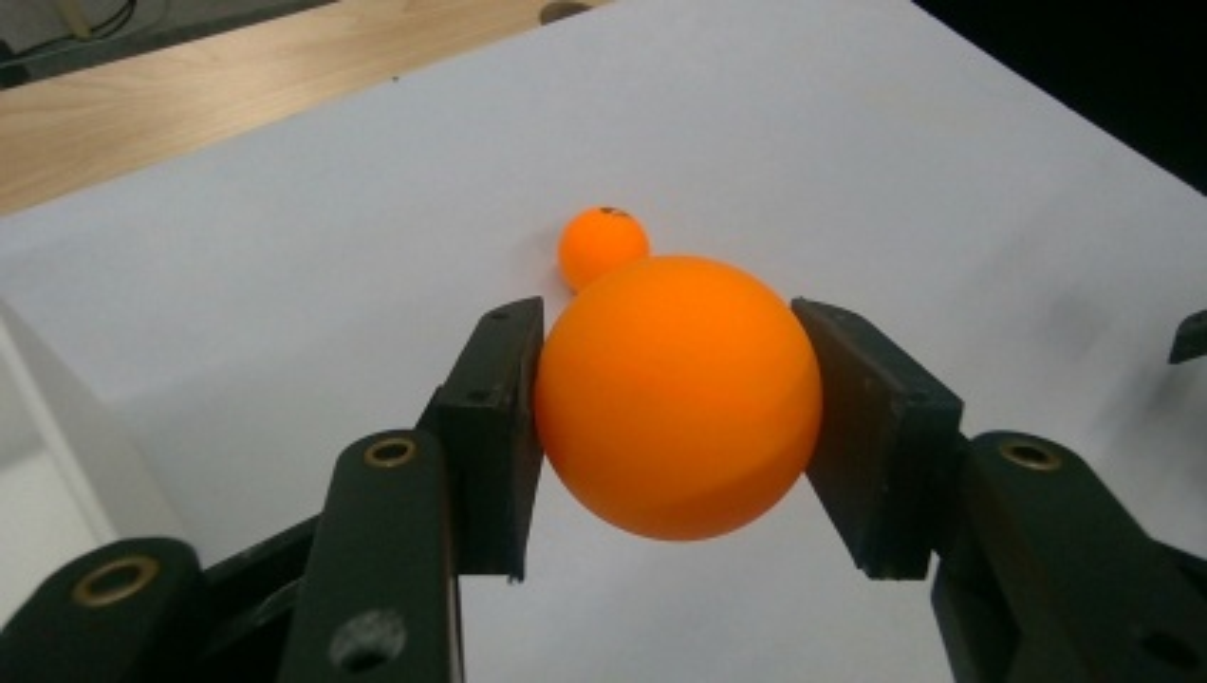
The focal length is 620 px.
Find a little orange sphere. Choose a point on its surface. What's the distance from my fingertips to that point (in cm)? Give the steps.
Where the fingertips would meet: at (658, 352), depth ≈ 11.2 cm
Little orange sphere: at (602, 246), depth ≈ 25.5 cm
Ahead = object depth - fingertip depth = 25.5 - 11.2 = 14.3 cm
Right of the fingertips ≈ -1.1 cm
Down from the fingertips ≈ -4.1 cm
Straight-line distance = √(ahead² + right² + down²) = √(14.3² + (-1.1)² + (-4.1)²) = 14.9 cm
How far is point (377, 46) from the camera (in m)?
0.373
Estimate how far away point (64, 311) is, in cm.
23.7
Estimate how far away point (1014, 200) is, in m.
0.381
